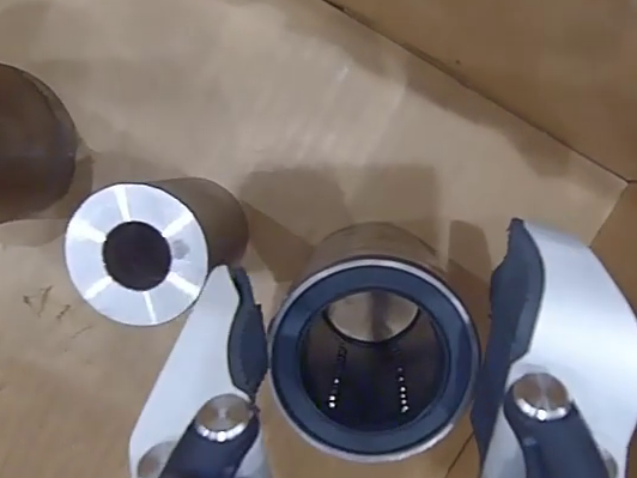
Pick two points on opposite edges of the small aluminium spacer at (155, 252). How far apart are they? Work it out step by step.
Physical size ≈ 3.8 cm
Opposite edges: (151, 183), (161, 324)
Size in pixels = √((161 - 151)² + (324 - 183)²) = 141 px
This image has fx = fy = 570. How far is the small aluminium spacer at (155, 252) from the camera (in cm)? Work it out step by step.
Distance from the camera = focal length · physical size / size in pixels = 570 · 3.8 / 141 = 15.4 cm
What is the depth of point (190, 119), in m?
0.191
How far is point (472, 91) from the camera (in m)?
0.190
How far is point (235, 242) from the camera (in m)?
0.182
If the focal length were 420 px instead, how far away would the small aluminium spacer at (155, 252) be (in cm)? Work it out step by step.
Distance from the camera = focal length · physical size / size in pixels = 420 · 3.8 / 141 = 11.3 cm
